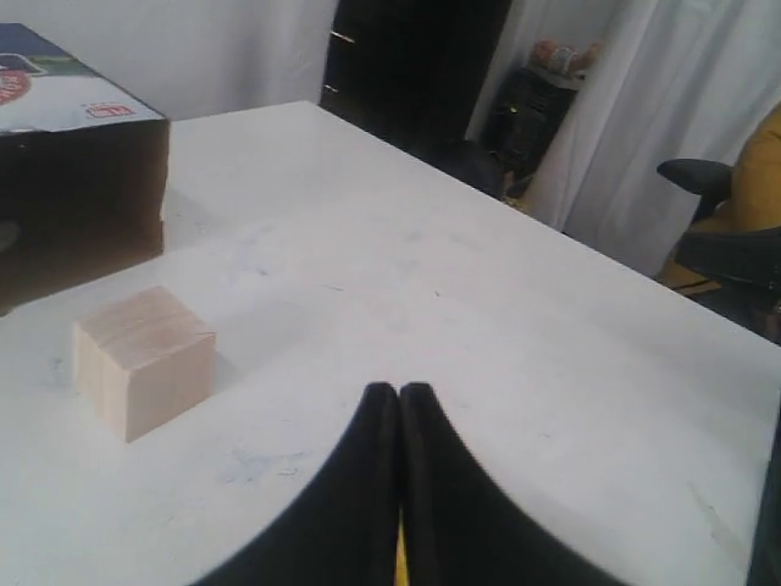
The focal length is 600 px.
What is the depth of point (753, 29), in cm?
152.0
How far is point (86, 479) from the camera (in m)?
0.349
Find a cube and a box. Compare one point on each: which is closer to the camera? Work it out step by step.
Cube: pixel (144, 350), depth ≈ 36.1 cm
Box: pixel (82, 145), depth ≈ 43.6 cm
Comparison: 36.1 < 43.6
Closer: cube
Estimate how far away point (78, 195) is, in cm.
46.1
